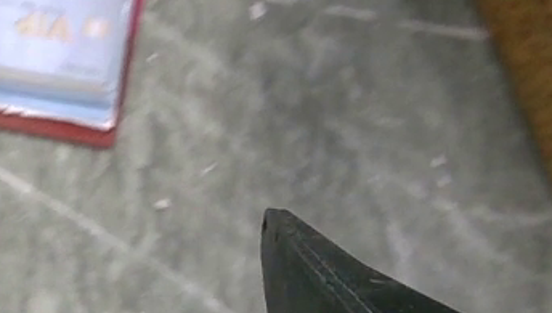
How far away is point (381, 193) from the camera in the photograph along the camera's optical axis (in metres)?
0.38

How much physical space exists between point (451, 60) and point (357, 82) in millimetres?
53

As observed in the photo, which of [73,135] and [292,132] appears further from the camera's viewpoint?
[292,132]

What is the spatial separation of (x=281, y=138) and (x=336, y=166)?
32mm

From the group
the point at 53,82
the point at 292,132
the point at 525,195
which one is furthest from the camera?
the point at 525,195

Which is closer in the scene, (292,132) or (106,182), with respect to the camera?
(106,182)

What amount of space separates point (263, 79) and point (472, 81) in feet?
0.36

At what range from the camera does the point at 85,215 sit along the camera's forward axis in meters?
0.34

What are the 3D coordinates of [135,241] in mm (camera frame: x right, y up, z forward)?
(-71, -43, 346)

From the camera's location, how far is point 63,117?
13.05 inches

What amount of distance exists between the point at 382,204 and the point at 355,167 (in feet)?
0.08

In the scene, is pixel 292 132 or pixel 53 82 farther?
pixel 292 132

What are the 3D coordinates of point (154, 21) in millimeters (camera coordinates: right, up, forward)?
(-63, 70, 354)

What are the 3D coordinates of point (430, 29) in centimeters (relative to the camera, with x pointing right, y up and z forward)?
(7.9, 6.7, 39.0)

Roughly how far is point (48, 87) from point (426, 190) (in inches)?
7.90

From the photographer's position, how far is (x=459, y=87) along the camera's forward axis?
0.39 metres

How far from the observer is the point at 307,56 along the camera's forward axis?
0.37 meters

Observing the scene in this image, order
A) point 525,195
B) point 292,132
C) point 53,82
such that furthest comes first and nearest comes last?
point 525,195
point 292,132
point 53,82

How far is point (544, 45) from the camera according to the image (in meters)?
0.35

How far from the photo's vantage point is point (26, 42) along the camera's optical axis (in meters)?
0.32

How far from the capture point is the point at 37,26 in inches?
12.82

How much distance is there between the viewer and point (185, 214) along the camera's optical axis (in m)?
0.35

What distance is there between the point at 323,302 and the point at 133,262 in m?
0.25
